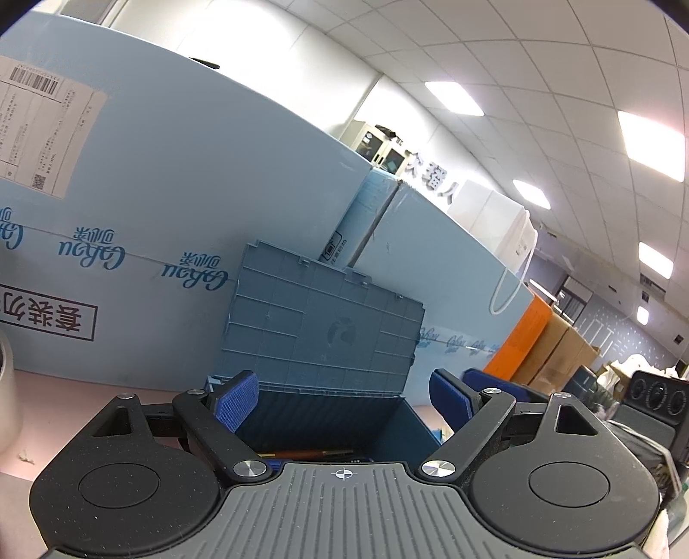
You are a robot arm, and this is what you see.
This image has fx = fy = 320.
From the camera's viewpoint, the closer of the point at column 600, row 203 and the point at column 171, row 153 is the point at column 171, row 153.
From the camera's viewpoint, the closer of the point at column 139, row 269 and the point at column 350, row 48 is the point at column 139, row 269.
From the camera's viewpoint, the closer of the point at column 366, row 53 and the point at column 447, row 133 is the point at column 366, row 53.
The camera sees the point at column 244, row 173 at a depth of 0.20 meters.
